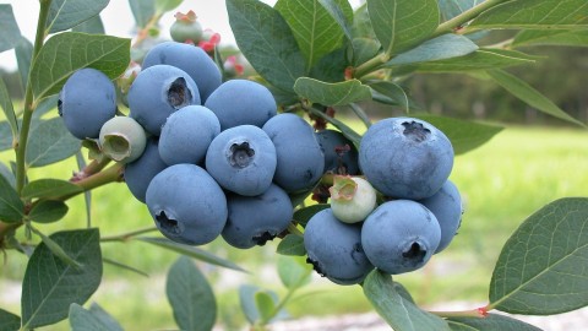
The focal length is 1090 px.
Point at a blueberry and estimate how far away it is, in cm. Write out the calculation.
Location: (406, 157)
Edge pixels: (359, 147), (451, 168)
Size in the image = √((451 - 359)² + (168 - 147)²) = 94 px
True size ≈ 1.7 cm
Depth = focal length · true size / size in the image = 1090 · 1.7 / 94 = 19.7 cm
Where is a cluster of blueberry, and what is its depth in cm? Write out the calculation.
Location: (265, 167)
Edge pixels: (59, 101), (456, 226)
Size in the image = √((456 - 59)² + (226 - 101)²) = 416 px
True size ≈ 7.9 cm
Depth = focal length · true size / size in the image = 1090 · 7.9 / 416 = 20.7 cm
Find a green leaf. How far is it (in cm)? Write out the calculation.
Location: (478, 61)
Edge pixels: (415, 68), (539, 58)
Size in the image = √((539 - 415)² + (68 - 58)²) = 124 px
True size ≈ 2.6 cm
Depth = focal length · true size / size in the image = 1090 · 2.6 / 124 = 22.9 cm
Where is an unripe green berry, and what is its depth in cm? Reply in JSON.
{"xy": [352, 199], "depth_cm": 20.1}
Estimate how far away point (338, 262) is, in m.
0.204
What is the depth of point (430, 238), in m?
0.200
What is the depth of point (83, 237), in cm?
24.9
